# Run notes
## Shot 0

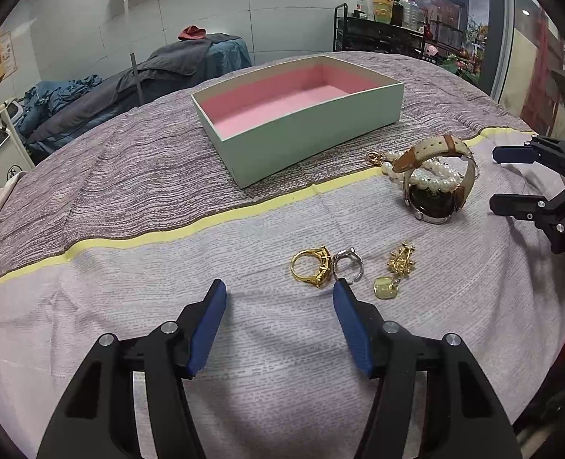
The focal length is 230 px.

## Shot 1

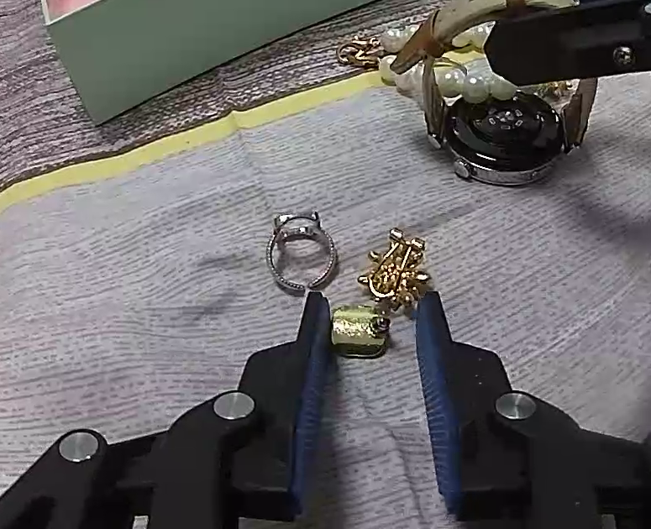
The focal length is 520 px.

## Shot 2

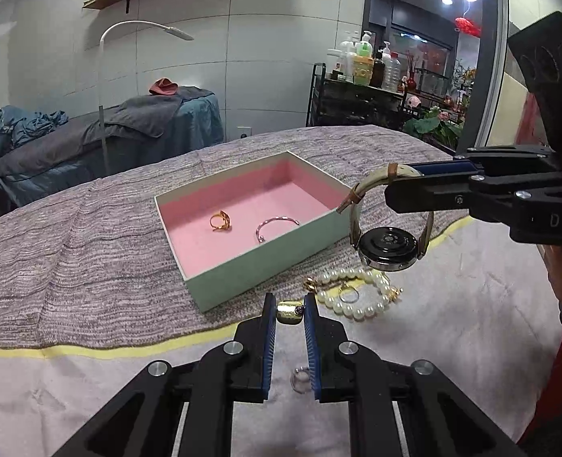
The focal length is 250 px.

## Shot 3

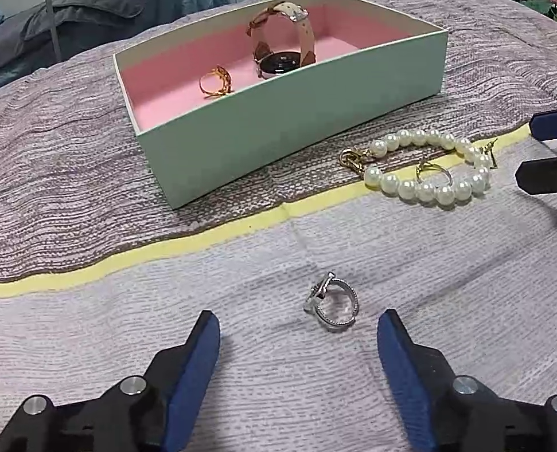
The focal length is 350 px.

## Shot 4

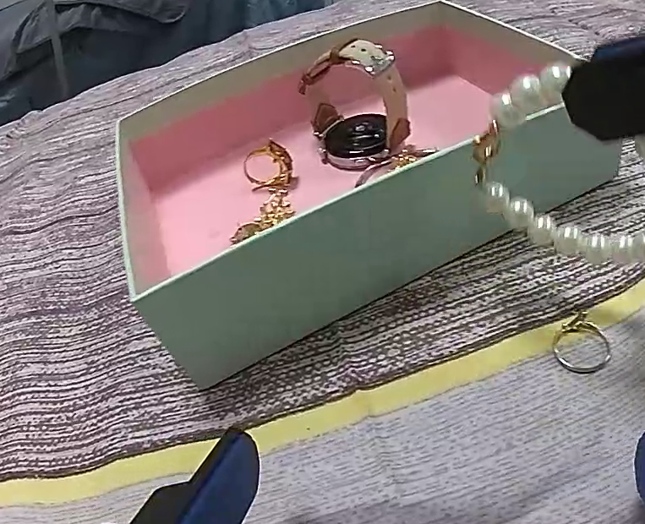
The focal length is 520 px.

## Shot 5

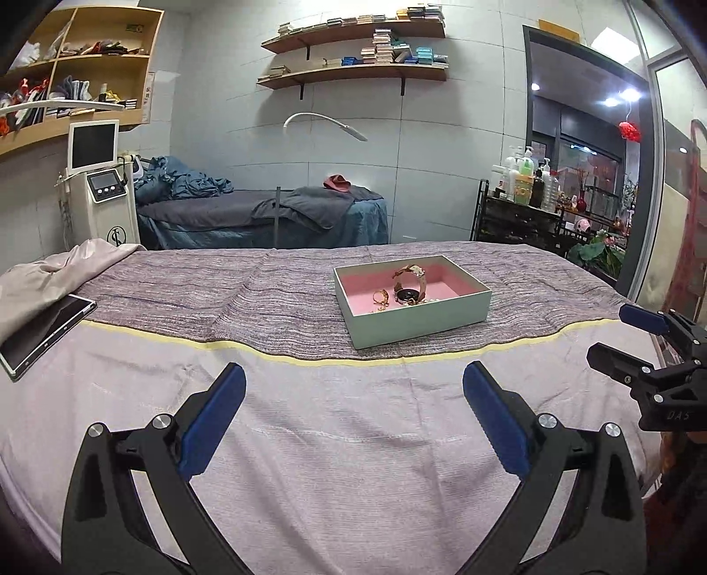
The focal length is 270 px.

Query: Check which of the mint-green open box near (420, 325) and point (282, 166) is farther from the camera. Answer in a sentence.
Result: Between the mint-green open box near (420, 325) and point (282, 166), the greater distance from the camera belongs to point (282, 166).
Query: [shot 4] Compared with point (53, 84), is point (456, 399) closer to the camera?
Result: yes
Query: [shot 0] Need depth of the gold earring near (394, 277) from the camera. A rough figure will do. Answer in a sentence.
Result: The picture puts the gold earring near (394, 277) at a depth of 119mm.
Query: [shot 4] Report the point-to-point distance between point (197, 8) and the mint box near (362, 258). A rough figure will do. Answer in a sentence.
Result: Measured point to point, point (197, 8) and the mint box near (362, 258) are 778mm apart.
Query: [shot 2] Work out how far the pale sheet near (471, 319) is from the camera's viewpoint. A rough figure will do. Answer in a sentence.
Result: Measured from the camera, the pale sheet near (471, 319) is 172mm away.
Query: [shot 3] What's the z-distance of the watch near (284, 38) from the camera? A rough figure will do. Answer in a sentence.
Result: The watch near (284, 38) sits 289mm from the camera.
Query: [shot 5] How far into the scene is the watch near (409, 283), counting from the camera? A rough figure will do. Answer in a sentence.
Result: Along the camera's viewing axis, the watch near (409, 283) is 470mm out.
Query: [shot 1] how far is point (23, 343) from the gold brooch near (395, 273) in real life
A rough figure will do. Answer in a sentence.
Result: distance from the gold brooch near (395, 273) to point (23, 343) is roughly 104mm
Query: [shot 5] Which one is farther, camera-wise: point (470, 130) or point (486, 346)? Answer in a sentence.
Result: Between point (486, 346) and point (470, 130), the one that lies farther from the camera is point (470, 130).
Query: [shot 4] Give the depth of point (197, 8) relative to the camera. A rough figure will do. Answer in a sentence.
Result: Point (197, 8) has a depth from the camera of 783mm.
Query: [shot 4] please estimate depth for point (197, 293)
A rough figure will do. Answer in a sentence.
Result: Seen from the camera, point (197, 293) lies at a depth of 154mm.
